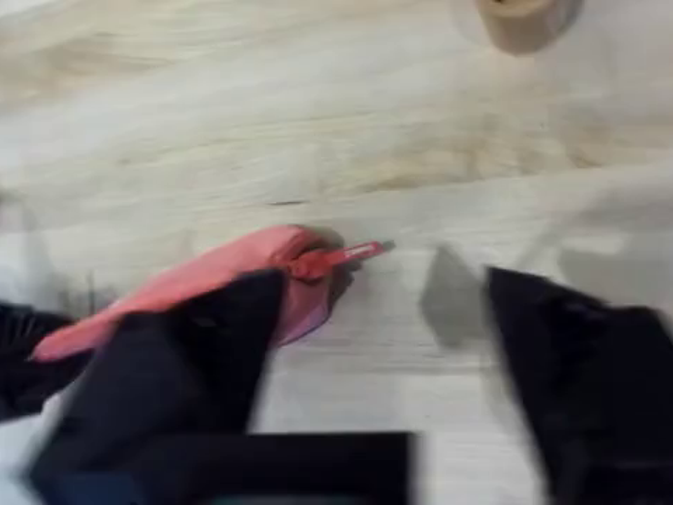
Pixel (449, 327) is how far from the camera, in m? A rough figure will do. 0.36 metres.
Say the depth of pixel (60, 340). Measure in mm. 385 millimetres.
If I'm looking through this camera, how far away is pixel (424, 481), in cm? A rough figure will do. 36 centimetres.
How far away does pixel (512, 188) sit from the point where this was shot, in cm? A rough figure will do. 34 centimetres.
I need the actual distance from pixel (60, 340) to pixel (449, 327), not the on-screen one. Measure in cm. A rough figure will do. 28 centimetres.
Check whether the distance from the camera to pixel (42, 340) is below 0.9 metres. Yes.
